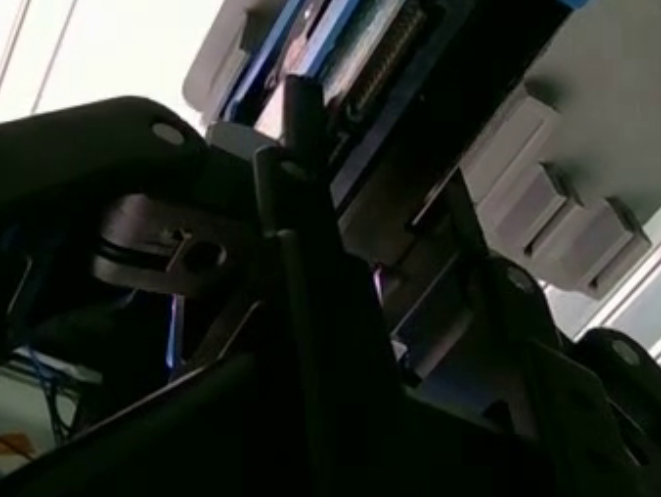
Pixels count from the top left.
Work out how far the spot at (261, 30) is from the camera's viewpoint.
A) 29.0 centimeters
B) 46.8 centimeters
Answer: A)
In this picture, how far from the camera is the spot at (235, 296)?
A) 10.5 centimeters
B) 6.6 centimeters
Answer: A)
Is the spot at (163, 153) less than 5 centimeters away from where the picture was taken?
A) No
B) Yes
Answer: A)
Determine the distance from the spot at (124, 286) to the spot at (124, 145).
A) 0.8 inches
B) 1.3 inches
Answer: A)
